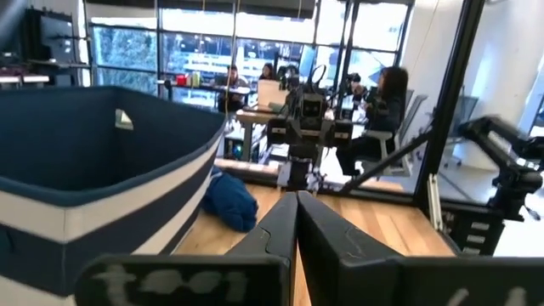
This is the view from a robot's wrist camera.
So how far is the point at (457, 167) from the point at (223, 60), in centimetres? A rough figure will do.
~430 cm
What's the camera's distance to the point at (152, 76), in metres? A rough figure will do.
4.76 m or so.
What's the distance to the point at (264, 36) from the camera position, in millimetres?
4407 mm from the camera.
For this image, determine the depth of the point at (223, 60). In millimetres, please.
4573 mm.
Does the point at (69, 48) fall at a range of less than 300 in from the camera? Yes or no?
yes
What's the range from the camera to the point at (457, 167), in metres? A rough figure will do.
4.59 m.
